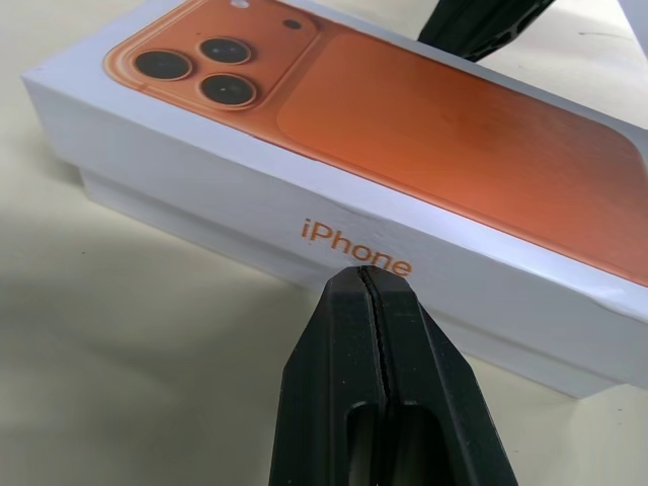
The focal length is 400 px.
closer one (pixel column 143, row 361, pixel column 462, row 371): pixel column 462, row 371
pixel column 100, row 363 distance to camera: 97 millimetres
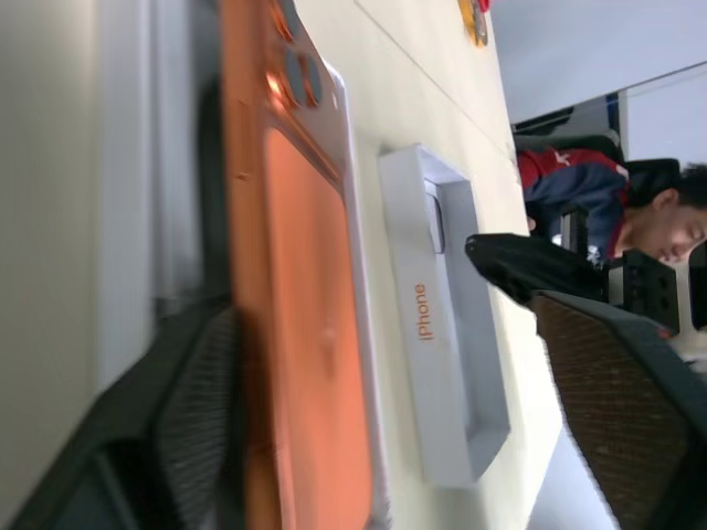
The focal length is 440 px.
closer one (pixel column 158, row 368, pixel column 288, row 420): pixel column 158, row 368
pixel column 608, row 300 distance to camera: 210 millimetres
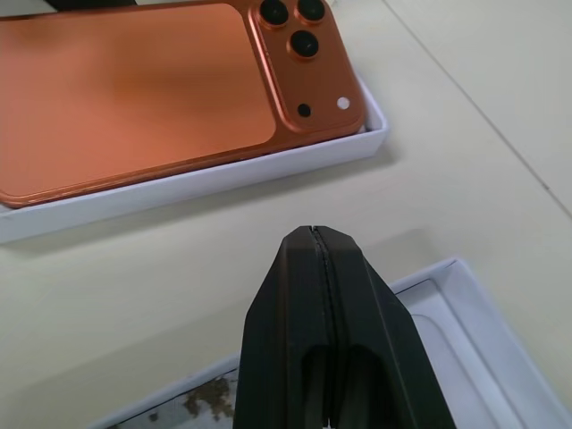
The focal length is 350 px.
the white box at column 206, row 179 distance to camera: 175 millimetres
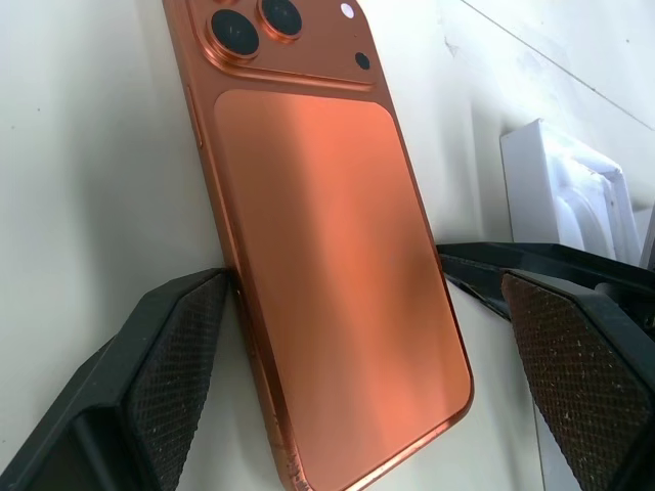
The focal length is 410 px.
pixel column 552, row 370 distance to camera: 79 millimetres
